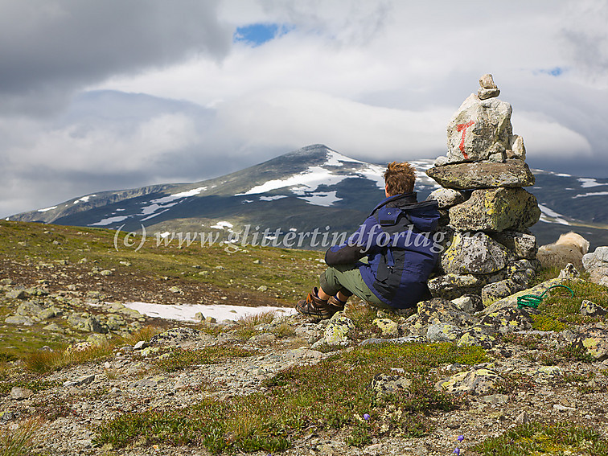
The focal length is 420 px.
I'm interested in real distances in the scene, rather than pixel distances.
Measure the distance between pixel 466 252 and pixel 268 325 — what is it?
23.2 feet

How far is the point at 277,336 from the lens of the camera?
41.8 ft

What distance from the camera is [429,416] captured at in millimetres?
5936

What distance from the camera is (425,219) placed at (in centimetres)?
1039

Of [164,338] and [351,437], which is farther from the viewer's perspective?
[164,338]

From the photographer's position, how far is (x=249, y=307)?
33.8 m

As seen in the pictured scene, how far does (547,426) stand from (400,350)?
145 inches

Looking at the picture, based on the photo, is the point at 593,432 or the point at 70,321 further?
the point at 70,321

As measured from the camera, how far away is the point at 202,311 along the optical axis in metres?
29.8

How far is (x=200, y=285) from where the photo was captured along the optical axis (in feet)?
128

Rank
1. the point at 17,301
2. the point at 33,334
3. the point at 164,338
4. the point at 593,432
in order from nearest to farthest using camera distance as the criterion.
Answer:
1. the point at 593,432
2. the point at 164,338
3. the point at 33,334
4. the point at 17,301

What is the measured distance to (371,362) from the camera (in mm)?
8125

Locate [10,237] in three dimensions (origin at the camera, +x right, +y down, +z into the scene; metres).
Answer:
(-32.43, 1.08, 45.04)

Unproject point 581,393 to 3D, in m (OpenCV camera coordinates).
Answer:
(3.98, 2.38, 6.10)

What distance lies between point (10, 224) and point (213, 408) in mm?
61445

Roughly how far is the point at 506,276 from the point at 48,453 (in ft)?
39.1

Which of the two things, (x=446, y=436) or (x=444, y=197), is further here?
(x=444, y=197)

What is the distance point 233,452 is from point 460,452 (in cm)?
278

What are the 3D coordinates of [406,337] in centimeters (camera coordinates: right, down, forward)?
(243, 260, 997)

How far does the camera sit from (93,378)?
378 inches

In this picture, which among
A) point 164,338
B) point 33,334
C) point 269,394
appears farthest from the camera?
point 33,334

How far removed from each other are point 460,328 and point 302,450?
18.7 ft

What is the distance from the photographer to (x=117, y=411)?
7.29 metres
